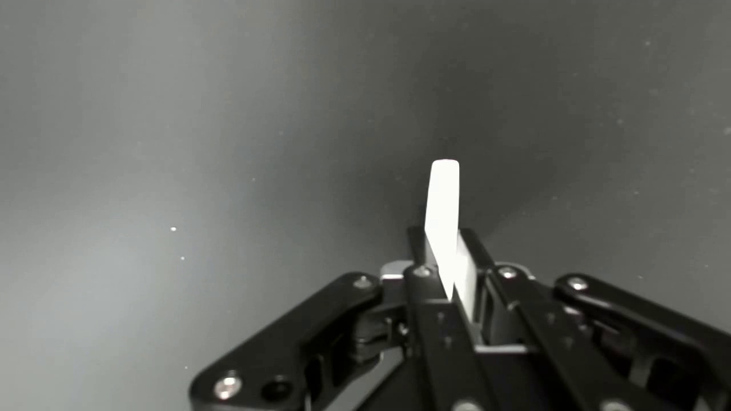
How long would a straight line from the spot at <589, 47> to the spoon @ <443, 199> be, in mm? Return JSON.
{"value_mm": 75}
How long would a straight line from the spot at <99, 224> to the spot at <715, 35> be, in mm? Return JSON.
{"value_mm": 251}
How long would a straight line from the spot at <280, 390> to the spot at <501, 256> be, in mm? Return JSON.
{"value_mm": 134}
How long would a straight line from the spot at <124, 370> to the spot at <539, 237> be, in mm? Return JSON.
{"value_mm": 221}
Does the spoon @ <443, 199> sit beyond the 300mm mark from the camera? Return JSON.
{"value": false}
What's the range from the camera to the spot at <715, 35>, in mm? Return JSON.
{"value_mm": 150}
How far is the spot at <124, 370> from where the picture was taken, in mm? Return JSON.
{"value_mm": 222}
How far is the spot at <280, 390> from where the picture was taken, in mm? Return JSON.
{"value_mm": 86}
